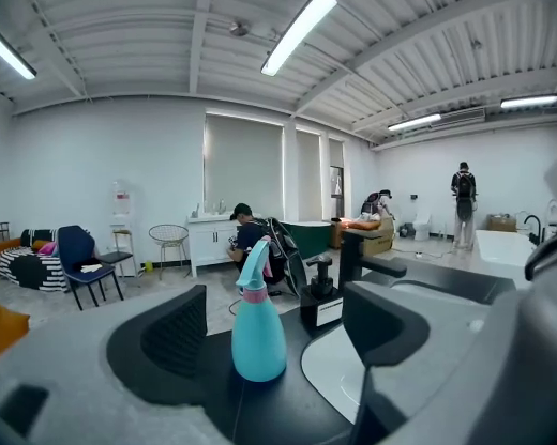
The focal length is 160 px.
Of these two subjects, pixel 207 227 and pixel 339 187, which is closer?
pixel 207 227

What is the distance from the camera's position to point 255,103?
7.852 ft

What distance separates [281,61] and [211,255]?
8.424 feet

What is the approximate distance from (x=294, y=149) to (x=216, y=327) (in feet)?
10.619

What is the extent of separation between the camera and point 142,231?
2024 millimetres

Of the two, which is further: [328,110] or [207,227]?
[328,110]

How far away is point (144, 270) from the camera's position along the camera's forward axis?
6.595ft

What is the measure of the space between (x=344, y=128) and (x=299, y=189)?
1990 millimetres

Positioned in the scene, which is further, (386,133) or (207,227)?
(386,133)

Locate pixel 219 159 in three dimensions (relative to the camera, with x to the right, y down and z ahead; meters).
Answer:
(-1.023, -1.065, 2.545)

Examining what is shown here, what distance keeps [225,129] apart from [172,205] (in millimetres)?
1588

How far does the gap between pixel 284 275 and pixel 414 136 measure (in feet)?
15.798

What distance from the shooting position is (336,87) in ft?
6.983

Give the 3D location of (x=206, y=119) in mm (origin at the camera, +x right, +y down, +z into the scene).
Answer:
(-1264, -1778, 2334)

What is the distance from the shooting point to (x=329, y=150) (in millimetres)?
3611

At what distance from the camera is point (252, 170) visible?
286.2 cm

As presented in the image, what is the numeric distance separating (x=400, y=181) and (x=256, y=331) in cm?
536.5

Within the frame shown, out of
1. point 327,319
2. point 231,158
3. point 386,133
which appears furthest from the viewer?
point 386,133

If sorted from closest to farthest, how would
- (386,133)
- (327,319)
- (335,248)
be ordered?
1. (327,319)
2. (335,248)
3. (386,133)

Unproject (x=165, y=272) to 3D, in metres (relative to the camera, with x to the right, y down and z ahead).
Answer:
(-1.660, 0.765, 2.077)

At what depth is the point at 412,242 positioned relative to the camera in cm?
310.6

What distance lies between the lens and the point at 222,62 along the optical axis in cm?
153.3

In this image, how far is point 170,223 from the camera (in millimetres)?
2228
